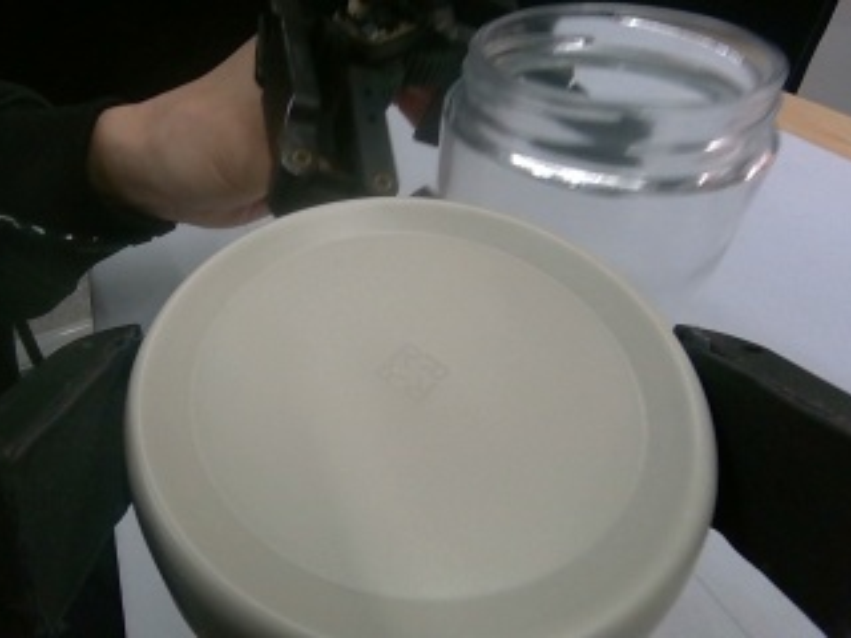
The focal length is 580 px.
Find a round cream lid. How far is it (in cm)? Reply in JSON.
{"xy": [421, 421], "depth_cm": 7.4}
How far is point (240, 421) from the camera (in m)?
0.073
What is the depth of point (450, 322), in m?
0.084
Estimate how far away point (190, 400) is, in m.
0.075
